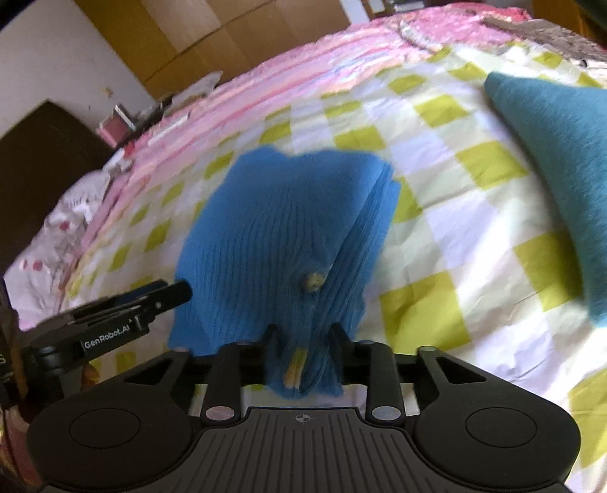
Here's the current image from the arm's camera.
Query: Looking at this photo, what's the depth of the surface at 331,292?
Result: 5.4 in
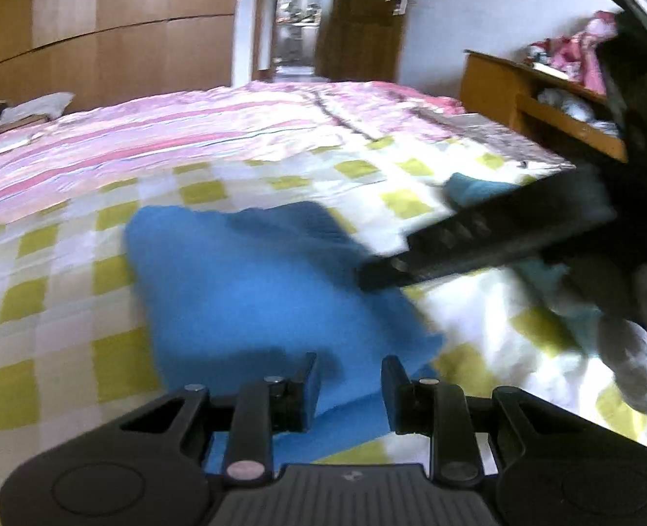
Query: Looking at this photo, what's the depth of the surface at 50,221?
Result: 14.9 in
